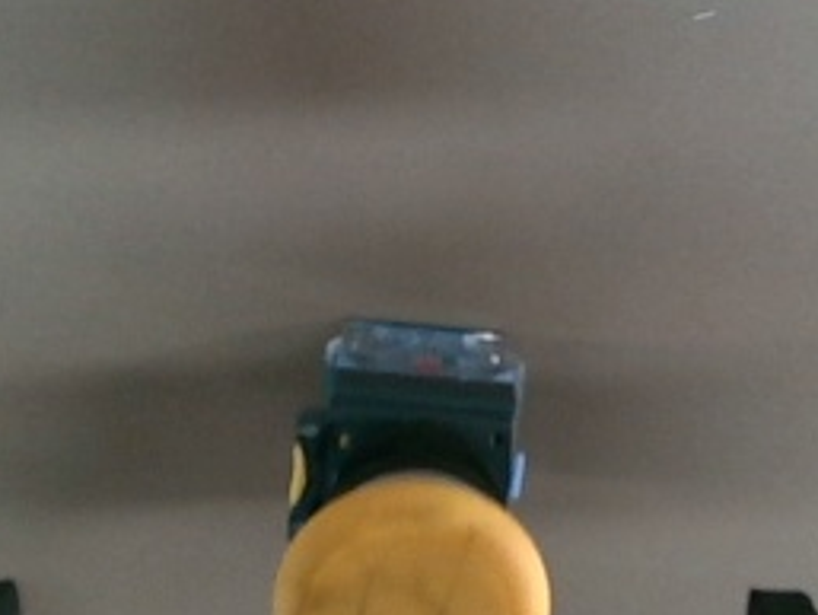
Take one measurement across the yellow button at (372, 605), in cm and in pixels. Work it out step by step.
Actual size ~ 3.8 cm
Edge pixels: (275, 605), (549, 605)
Apparent size = 549 - 275 = 274 px
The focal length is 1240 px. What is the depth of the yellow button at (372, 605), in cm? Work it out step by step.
Depth = focal length * actual size / apparent size = 1240 * 3.8 / 274 = 17.2 cm
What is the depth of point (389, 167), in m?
0.23
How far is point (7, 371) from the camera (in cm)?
23.9
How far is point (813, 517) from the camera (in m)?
0.25
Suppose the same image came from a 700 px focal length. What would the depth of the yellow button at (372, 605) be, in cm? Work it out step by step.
Depth = focal length * actual size / apparent size = 700 * 3.8 / 274 = 9.7 cm
